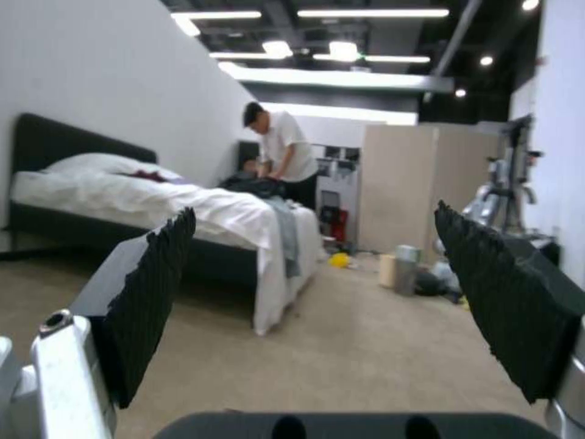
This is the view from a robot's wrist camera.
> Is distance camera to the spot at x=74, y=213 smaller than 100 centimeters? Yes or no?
no
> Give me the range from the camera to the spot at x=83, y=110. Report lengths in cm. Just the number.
268.9
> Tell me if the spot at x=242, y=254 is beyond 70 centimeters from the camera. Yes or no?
yes
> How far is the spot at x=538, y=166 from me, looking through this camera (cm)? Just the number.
355.7
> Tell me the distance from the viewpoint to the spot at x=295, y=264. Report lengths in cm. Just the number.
196.1
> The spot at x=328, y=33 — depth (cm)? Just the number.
760.9
